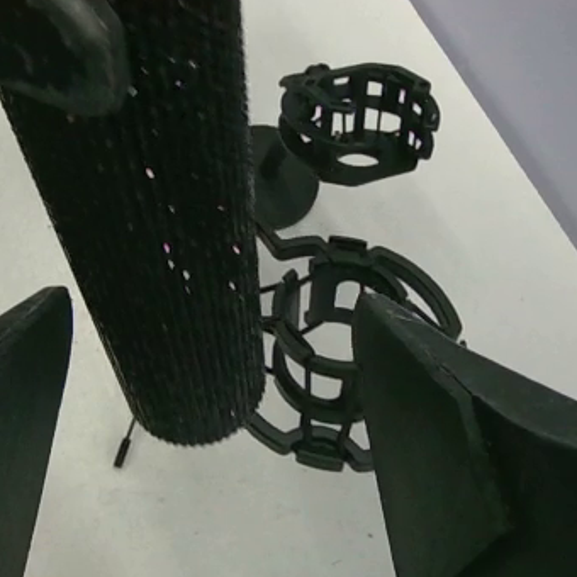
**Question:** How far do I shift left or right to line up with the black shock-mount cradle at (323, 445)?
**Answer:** 1.5 inches right, approximately.

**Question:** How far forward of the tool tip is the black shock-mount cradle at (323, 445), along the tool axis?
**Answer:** Approximately 0.4 inches.

